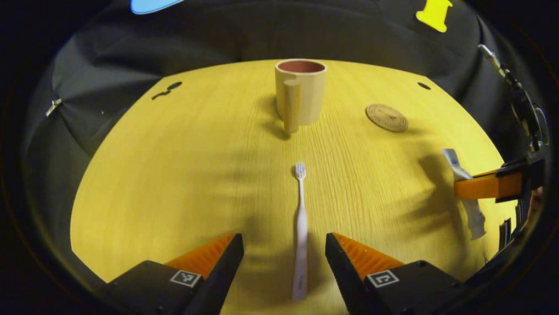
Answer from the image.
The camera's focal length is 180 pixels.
From where the picture was taken, the beige cup seen at x=300, y=91 is about 191 mm away.
From where the picture was taken, the yellow wooden desktop seen at x=182, y=178 is about 215 mm away.
From where the picture was taken, the pale pink toothbrush seen at x=300, y=232 is about 160 mm away.
From where the picture was taken, the point at x=320, y=156 is about 232 mm away.
From where the picture was taken, the round coaster seen at x=386, y=117 is about 285 mm away.
From where the picture was taken, the point at x=395, y=170 is about 209 mm away.
